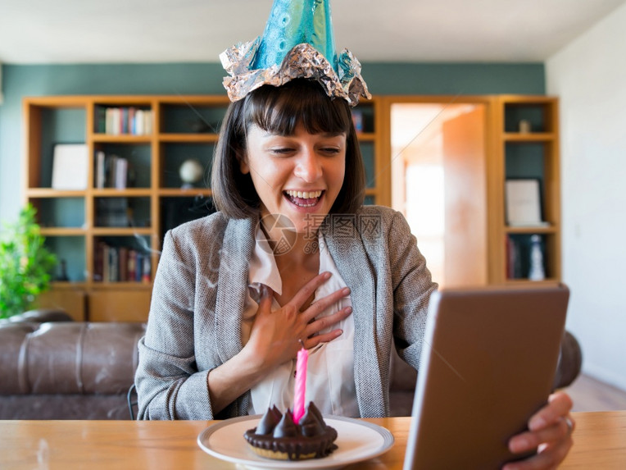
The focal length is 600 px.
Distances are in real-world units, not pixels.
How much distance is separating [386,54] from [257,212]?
3108 millimetres

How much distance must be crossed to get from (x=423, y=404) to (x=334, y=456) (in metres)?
0.14

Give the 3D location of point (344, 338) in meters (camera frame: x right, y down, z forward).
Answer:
(0.05, 0.16, 0.94)

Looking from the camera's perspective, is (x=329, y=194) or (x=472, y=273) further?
(x=329, y=194)

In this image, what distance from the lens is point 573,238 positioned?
3.69 meters

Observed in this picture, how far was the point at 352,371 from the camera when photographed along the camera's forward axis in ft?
3.04

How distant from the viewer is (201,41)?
295 cm

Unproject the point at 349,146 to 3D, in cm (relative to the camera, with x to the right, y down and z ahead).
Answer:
(6, -15, 101)

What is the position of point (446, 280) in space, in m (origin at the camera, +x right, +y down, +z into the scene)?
(0.10, 0.04, 0.46)

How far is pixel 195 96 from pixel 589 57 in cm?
258

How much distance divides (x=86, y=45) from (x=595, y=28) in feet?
9.25

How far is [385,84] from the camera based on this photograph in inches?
179

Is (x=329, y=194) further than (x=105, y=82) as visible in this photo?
No

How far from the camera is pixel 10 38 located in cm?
379

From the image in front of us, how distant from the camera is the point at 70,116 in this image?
4.79 m

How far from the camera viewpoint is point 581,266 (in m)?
3.40

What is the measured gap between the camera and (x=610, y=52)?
3.25 metres

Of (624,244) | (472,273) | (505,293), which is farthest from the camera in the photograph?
(624,244)

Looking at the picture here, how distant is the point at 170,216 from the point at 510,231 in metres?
3.72

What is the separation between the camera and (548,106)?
447 centimetres

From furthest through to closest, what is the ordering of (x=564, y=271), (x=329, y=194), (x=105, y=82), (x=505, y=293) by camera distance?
(x=105, y=82)
(x=564, y=271)
(x=329, y=194)
(x=505, y=293)

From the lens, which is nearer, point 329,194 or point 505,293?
point 505,293

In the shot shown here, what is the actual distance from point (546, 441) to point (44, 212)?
491 cm
